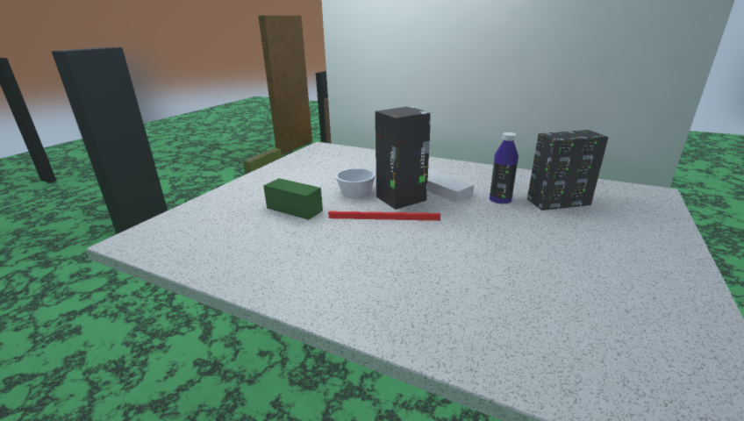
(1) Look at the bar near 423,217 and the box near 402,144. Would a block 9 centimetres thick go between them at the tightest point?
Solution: No
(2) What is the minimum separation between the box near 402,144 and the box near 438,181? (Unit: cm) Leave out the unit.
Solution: 4
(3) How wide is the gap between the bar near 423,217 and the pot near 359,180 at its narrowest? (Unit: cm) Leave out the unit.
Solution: 10
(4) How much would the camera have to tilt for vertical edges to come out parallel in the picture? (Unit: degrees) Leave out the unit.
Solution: 26
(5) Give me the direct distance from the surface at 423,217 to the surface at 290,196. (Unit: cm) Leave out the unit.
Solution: 32
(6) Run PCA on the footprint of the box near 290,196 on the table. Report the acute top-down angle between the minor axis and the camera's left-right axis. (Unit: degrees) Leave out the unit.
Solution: 59
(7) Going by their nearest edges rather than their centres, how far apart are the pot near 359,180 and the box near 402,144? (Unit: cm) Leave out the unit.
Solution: 1
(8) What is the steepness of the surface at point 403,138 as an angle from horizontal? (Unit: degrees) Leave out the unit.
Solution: 90
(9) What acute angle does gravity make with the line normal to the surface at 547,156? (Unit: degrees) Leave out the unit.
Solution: 90
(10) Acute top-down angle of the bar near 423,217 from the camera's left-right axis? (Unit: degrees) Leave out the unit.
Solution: 5
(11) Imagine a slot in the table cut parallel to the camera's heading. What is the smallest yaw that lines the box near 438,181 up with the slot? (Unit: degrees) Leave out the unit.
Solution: 38
